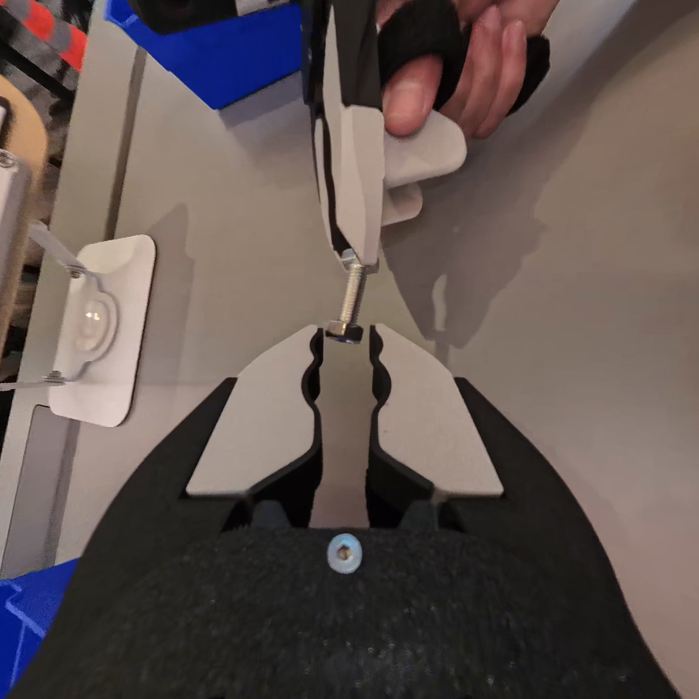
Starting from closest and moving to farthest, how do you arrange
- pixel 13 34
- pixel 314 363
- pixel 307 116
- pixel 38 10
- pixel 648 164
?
pixel 314 363
pixel 648 164
pixel 307 116
pixel 38 10
pixel 13 34

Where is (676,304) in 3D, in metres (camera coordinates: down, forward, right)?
(-0.024, 0.158, 0.177)

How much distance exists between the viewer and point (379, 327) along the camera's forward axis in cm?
12.1

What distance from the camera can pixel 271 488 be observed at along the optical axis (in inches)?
2.53

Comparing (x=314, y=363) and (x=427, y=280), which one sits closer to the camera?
(x=314, y=363)

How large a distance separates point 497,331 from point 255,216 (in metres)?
0.245

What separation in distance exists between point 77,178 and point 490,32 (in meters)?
0.577

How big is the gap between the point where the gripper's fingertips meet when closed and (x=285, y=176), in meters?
0.216

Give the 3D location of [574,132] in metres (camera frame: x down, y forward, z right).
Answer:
(-0.140, 0.189, 0.145)

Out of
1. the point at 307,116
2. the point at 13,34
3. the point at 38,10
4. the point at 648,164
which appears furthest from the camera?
the point at 13,34

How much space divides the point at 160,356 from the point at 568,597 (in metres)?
0.362

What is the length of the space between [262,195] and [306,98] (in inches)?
5.57

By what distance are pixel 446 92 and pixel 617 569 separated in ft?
0.804

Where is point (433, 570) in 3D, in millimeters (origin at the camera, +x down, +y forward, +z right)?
(35, 47, 13)

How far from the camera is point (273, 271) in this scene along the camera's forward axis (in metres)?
0.271

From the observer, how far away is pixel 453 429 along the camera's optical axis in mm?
76

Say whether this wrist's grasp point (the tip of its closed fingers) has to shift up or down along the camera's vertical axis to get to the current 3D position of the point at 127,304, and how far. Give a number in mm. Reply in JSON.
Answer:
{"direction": "up", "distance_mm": 43}

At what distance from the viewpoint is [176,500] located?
6.0 centimetres

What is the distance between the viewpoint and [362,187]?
0.115 metres

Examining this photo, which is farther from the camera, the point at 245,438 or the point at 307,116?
the point at 307,116

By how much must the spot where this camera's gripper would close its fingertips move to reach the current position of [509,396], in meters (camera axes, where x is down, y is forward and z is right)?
(0.039, 0.040, 0.101)

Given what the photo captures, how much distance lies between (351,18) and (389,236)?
0.137 metres

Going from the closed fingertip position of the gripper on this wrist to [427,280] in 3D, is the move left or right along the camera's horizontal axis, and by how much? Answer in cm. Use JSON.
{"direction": "right", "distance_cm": 5.8}

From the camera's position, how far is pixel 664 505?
0.150 metres

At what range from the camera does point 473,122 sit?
15.5cm

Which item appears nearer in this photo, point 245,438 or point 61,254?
point 245,438

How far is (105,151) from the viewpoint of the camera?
42.2cm
